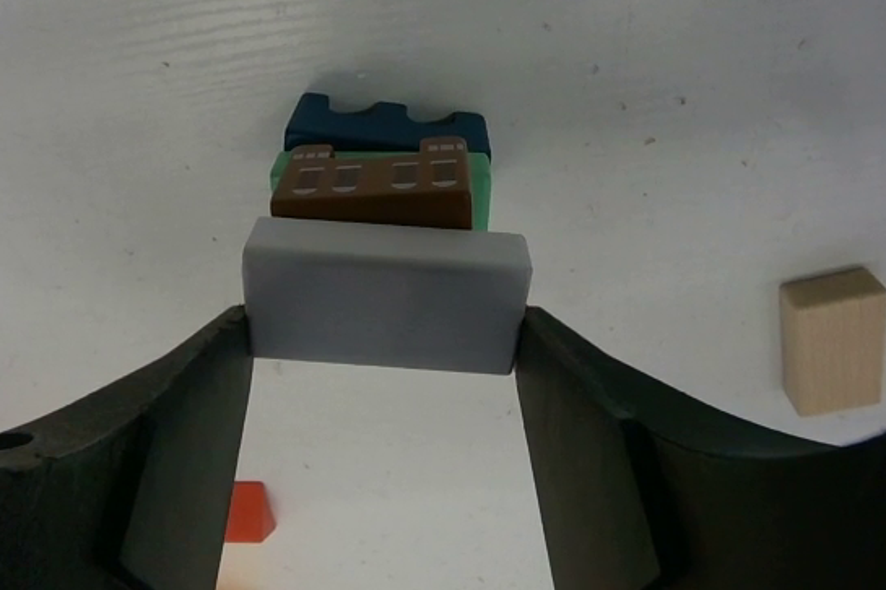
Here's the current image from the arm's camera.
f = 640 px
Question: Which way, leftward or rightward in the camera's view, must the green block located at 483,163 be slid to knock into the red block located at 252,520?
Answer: Leftward

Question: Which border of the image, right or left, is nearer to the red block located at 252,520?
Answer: Left

